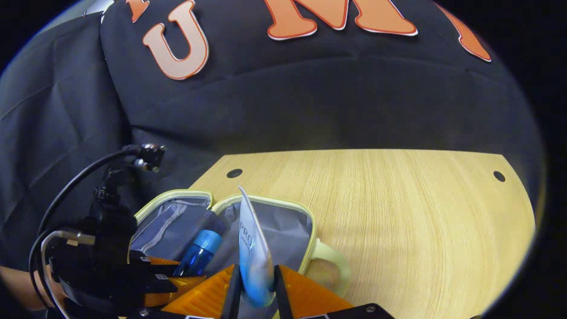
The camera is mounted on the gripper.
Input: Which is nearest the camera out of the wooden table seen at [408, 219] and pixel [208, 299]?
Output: pixel [208, 299]
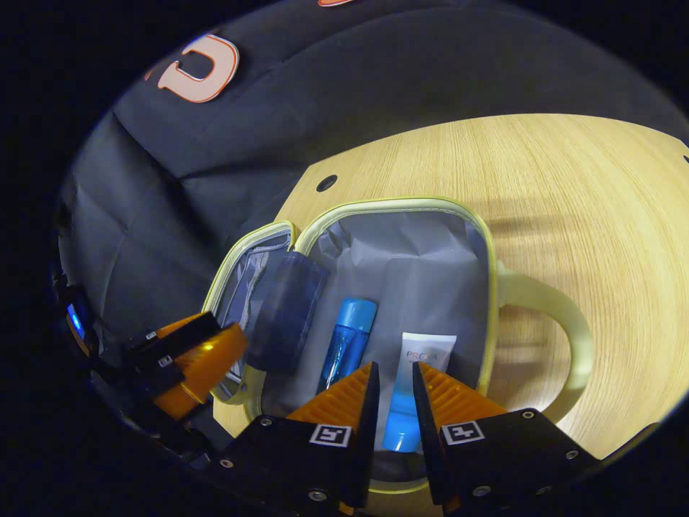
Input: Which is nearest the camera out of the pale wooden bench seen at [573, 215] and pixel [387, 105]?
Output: the pale wooden bench seen at [573, 215]
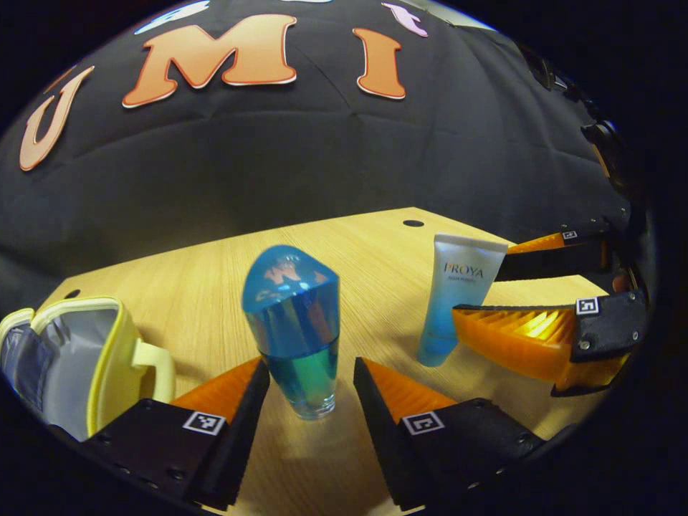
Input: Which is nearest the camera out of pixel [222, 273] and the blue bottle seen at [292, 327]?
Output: the blue bottle seen at [292, 327]
